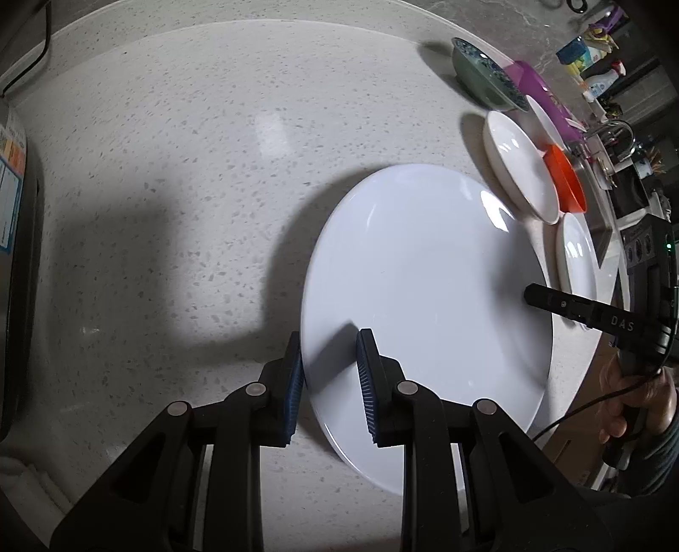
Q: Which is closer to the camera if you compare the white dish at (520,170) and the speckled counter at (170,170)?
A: speckled counter
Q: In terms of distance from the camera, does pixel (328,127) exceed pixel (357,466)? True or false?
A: True.
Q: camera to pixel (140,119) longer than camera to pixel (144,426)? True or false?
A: True.
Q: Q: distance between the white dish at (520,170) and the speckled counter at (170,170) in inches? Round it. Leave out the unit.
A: 15
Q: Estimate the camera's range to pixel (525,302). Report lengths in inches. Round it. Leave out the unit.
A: 7
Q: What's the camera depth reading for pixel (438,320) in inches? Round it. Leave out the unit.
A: 6
